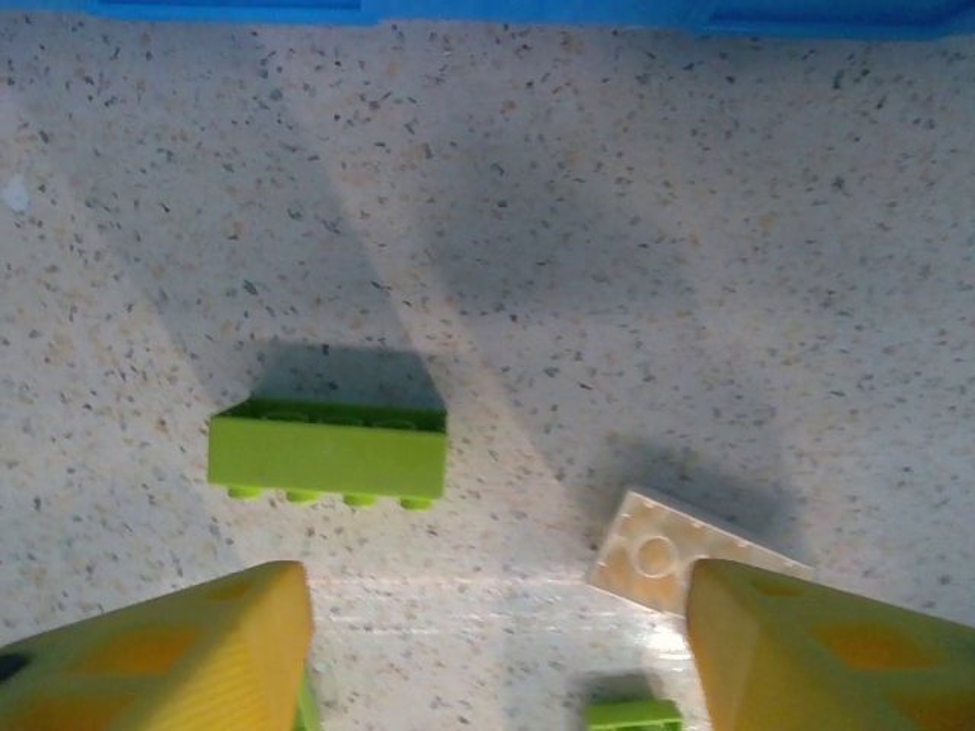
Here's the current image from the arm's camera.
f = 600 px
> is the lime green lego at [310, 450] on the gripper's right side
No.
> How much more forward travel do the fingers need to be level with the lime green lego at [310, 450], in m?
About 0.065 meters.
